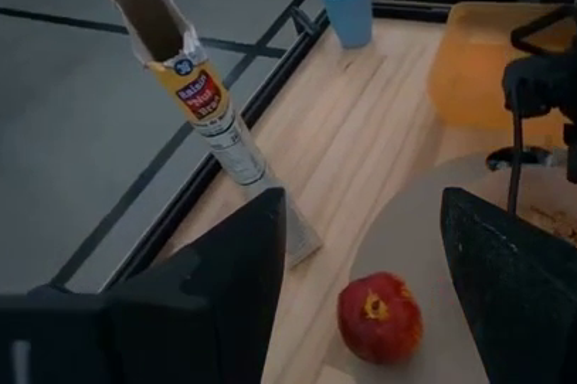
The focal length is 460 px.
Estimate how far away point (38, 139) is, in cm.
231.8
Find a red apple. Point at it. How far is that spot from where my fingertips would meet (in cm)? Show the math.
Where the fingertips would meet: at (371, 213), depth ≈ 11.0 cm
Red apple: at (380, 325), depth ≈ 37.1 cm
Forward = object depth - fingertip depth = 37.1 - 11.0 = 26.1 cm
Right of the fingertips ≈ 3.2 cm
Down from the fingertips ≈ 13.7 cm
Distance = √(forward² + right² + down²) = √(26.1² + 3.2² + 13.7²) = 29.7 cm
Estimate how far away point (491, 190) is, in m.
0.510
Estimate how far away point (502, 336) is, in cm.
7.8
